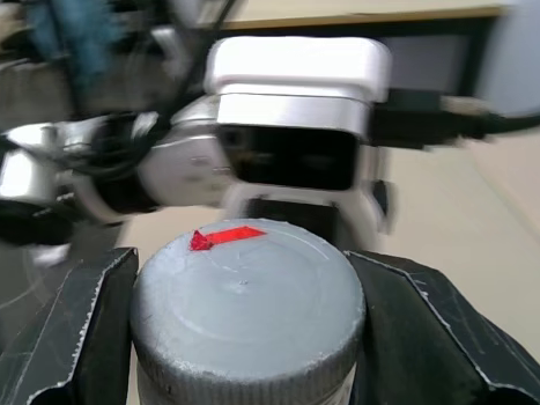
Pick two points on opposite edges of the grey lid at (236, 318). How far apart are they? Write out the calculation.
True size ≈ 4.2 cm
Edge pixels: (131, 318), (363, 318)
Apparent size = 363 - 131 = 232 px
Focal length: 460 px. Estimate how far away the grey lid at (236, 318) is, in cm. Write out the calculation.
Distance = focal length · true size / apparent size = 460 · 4.2 / 232 = 8.3 cm
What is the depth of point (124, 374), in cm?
8.0
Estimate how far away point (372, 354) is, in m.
0.084
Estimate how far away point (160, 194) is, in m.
0.301
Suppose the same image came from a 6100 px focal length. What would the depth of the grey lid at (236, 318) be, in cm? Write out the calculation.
Distance = focal length · true size / apparent size = 6100 · 4.2 / 232 = 110.4 cm
